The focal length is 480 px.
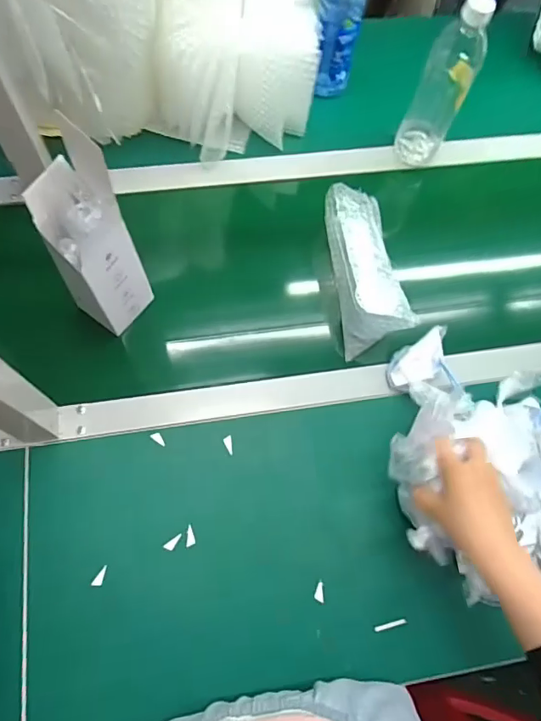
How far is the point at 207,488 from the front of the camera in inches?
22.40

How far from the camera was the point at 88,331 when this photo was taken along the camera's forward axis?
0.748 meters

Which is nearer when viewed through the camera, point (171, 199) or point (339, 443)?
point (339, 443)

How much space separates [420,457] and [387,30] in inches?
38.98

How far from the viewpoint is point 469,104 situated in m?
0.962

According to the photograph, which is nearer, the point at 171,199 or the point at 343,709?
the point at 343,709

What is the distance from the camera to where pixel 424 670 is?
0.476 meters

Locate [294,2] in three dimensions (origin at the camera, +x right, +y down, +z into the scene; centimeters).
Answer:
(3.2, -48.3, 65.0)

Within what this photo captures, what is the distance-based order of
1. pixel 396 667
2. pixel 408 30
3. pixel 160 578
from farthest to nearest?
pixel 408 30
pixel 160 578
pixel 396 667

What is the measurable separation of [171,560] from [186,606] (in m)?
0.051

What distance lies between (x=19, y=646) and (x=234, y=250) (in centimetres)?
76.2

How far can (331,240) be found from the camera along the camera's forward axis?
2.061 feet

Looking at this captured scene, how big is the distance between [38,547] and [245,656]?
0.821ft

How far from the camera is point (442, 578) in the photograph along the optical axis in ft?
1.644

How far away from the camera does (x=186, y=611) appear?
0.529 metres

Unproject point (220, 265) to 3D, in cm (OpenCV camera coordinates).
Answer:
(-10.5, -20.0, 100.7)

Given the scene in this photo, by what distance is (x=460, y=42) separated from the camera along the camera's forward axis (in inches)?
23.10

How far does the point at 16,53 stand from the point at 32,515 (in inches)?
19.70

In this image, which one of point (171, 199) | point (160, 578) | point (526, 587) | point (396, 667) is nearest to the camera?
point (526, 587)

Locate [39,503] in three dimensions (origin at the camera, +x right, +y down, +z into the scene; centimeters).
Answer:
(-25.4, 15.6, 52.4)

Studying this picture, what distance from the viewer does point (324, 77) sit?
2.433 ft

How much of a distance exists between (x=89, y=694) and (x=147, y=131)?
70.7cm
